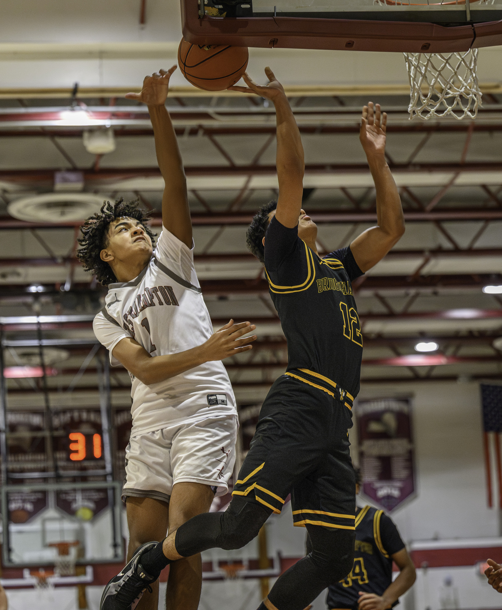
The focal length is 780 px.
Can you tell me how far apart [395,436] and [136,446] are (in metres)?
17.4

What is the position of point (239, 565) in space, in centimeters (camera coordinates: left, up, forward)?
(27, -615, 1842)

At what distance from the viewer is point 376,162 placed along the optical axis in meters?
4.39

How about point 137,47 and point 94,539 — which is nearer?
point 137,47

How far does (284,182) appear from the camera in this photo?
12.0 feet

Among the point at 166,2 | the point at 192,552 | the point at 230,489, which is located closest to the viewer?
the point at 192,552

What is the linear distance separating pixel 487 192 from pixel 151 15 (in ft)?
25.0

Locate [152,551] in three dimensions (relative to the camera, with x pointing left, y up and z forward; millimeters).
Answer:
(452, -1133, 3572)

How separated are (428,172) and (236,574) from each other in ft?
36.8

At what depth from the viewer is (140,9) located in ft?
23.9

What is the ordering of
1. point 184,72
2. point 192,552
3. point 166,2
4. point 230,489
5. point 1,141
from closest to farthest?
point 192,552 < point 184,72 < point 166,2 < point 1,141 < point 230,489

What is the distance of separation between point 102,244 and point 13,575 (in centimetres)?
1689

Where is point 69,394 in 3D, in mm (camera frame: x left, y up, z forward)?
(4831, -2395, 20781)

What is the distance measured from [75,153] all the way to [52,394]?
436 inches

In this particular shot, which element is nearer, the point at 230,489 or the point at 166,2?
the point at 166,2

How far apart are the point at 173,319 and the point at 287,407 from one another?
2.58 feet

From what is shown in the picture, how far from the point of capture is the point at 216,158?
11805 millimetres

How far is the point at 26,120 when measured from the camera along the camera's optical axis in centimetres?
887

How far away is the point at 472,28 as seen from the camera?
12.7 feet

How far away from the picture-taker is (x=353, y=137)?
11859 mm

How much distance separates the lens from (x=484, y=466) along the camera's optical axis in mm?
21047

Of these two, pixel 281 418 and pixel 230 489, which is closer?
pixel 281 418

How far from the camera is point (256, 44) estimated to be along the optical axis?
12.5 feet
